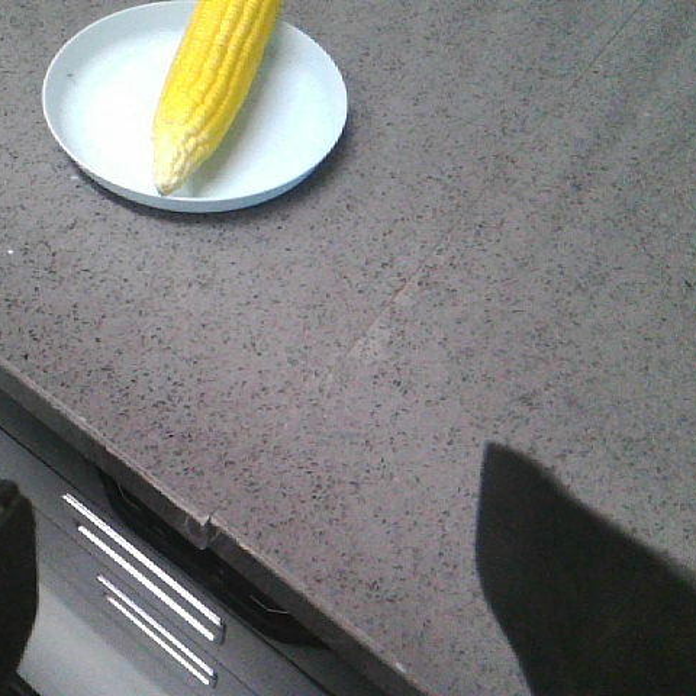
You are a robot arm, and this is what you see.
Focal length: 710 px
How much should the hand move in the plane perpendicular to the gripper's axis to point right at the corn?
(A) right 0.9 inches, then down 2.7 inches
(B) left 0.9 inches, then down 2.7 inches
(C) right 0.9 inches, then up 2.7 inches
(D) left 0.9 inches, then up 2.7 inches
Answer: D
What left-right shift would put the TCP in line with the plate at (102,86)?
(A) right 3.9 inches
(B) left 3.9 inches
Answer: B
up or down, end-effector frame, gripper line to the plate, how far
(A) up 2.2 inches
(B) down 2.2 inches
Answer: A
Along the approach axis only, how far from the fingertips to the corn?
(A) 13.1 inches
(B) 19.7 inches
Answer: A
